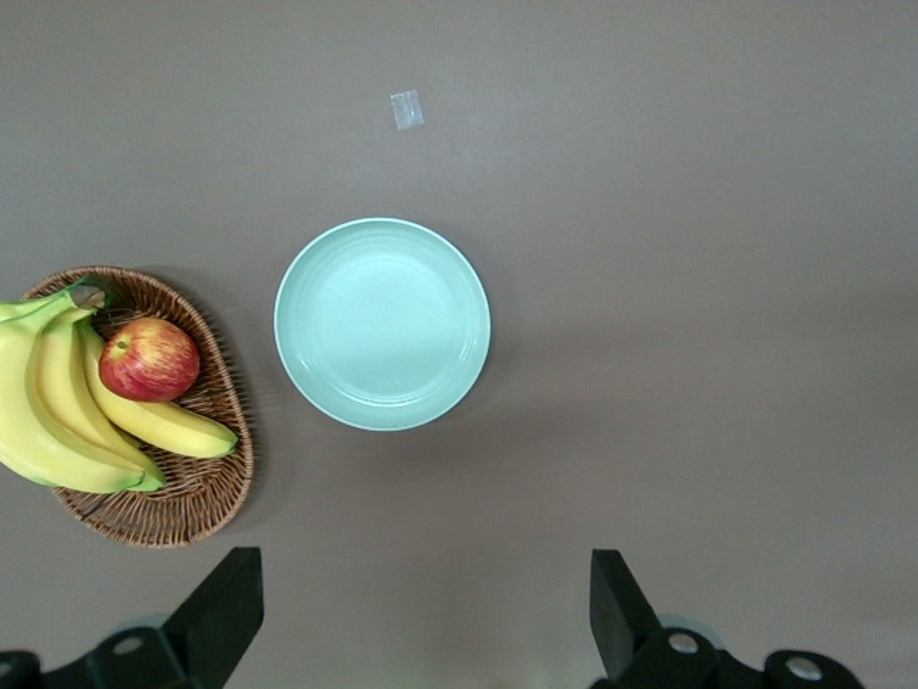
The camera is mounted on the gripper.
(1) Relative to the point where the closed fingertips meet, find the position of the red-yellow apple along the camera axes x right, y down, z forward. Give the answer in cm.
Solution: (-25.1, -5.5, 29.8)
